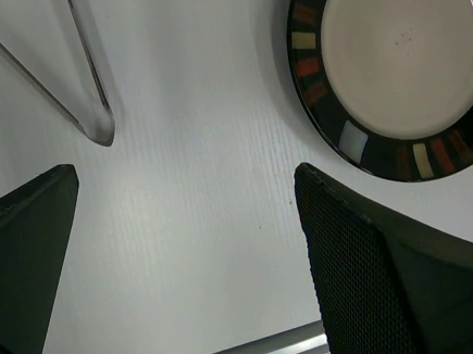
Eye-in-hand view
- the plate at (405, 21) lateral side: Right.
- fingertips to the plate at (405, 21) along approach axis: 7.8 inches.
